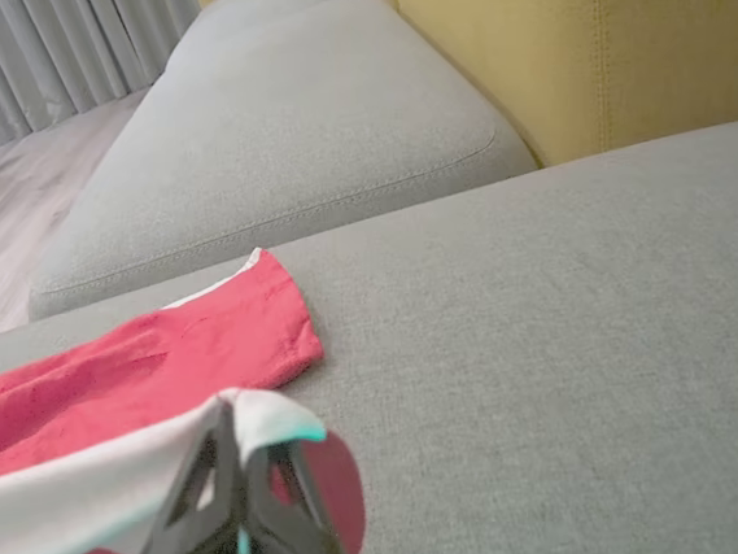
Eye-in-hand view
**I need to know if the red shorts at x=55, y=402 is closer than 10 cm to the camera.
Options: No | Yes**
No

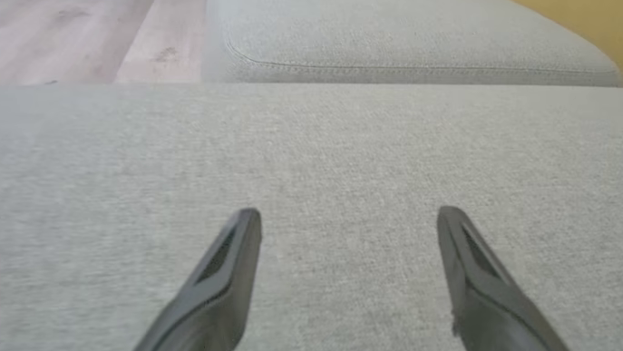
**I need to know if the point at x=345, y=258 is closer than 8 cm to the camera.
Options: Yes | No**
No

